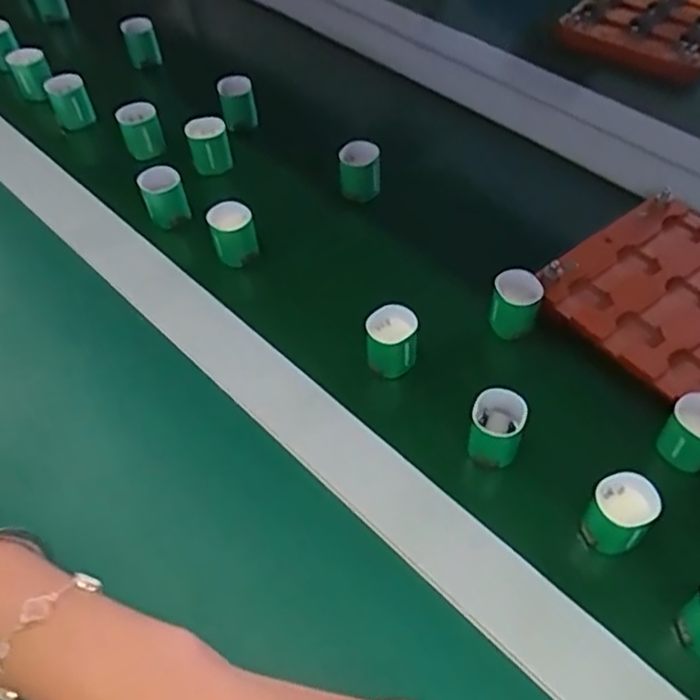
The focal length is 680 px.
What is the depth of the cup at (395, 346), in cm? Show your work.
Opposite edges: (391, 303), (391, 379)
Actual size ≈ 4.7 cm
Size in the image = 379 − 303 = 76 px
Distance = focal length × actual size / size in the image = 680 × 4.7 / 76 = 42.1 cm
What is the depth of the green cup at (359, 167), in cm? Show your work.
Opposite edges: (359, 139), (360, 203)
Actual size ≈ 4.9 cm
Size in the image = √((360 − 359)² + (203 − 139)²) = 64 px
Distance = focal length × actual size / size in the image = 680 × 4.9 / 64 = 52.1 cm
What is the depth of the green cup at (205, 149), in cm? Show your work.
Opposite edges: (202, 117), (214, 175)
Actual size ≈ 4.8 cm
Size in the image = √((214 − 202)² + (175 − 117)²) = 59 px
Distance = focal length × actual size / size in the image = 680 × 4.8 / 59 = 55.3 cm
